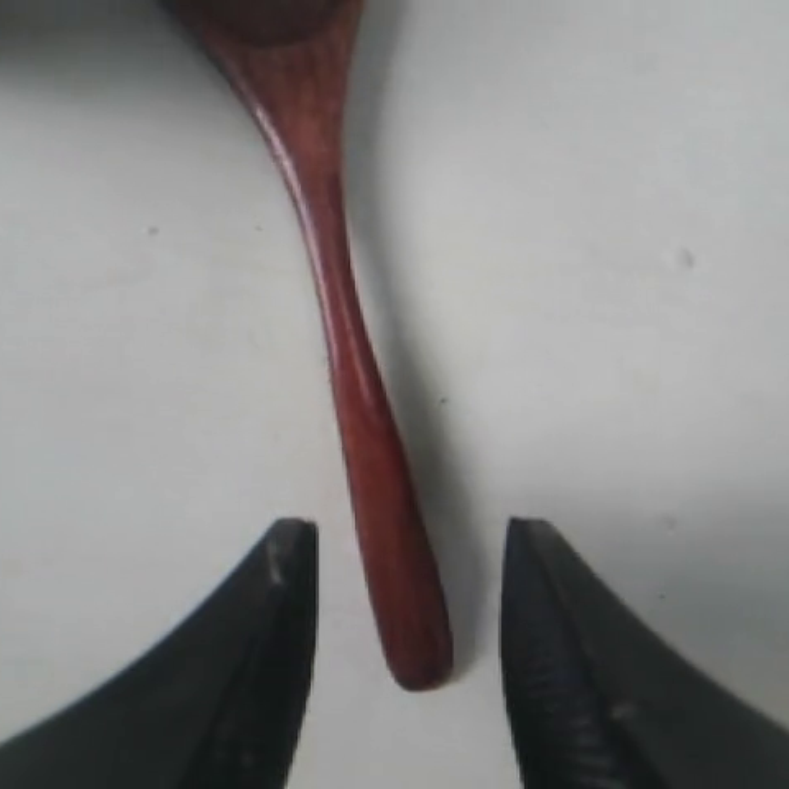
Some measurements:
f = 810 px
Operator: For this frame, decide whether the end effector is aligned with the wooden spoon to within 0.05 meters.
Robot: No
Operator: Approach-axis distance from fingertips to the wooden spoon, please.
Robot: ~0.056 meters
